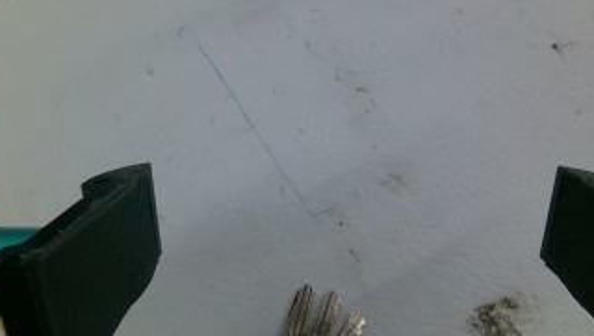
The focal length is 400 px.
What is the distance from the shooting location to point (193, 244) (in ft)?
0.610

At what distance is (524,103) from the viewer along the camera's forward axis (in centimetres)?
20.7

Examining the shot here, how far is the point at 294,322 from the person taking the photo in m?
0.166

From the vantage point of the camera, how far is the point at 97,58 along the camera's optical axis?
24.1 centimetres

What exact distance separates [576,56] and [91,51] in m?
0.282

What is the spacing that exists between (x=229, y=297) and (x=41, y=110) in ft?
0.500

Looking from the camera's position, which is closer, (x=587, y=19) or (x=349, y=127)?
(x=349, y=127)

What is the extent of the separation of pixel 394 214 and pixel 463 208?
3.2cm

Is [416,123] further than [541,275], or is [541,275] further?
[416,123]

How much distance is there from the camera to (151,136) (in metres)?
0.214

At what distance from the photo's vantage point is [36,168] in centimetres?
21.0

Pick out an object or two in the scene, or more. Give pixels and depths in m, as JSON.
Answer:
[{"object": "white mat", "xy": [437, 75], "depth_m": 0.219}]

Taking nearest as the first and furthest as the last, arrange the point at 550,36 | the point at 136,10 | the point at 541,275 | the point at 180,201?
the point at 541,275, the point at 180,201, the point at 550,36, the point at 136,10

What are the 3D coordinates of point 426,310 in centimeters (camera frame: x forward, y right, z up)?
(16.6, 5.3, -5.9)

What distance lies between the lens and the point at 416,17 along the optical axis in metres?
0.239

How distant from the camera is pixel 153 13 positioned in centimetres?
25.5

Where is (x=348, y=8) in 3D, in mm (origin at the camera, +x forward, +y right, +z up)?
(246, 32, 99)

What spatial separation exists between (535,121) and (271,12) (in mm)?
164
